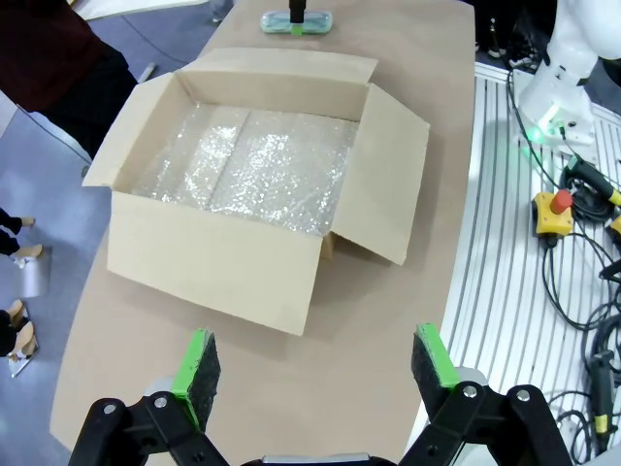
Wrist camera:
### Now find how far the spot at [108, 175] is from the spot at [342, 84]. [inches] Digits only.
16.2

### distance from the spot at [216, 401] to the spot at [145, 305]? [inches] Digits only.
7.9

### Does the spot at [328, 78] fall at a range of less than 10 inches from the camera? True or false?
false

### What's the range from the camera to the spot at [148, 229]? [inches] Digits only.
18.7

### Give the depth of the spot at [216, 401] relative to the camera. [inches] Digits only.
18.5

### From this vantage point, how far off is the spot at [384, 343]? [inches] Digits only.
18.6

### Compute the norm of the vector from the spot at [328, 78] to the spot at [384, 343]. [inches] Digits only.
16.0

### What's the camera depth reading for the spot at [108, 175]? [inches] Digits only.
20.0

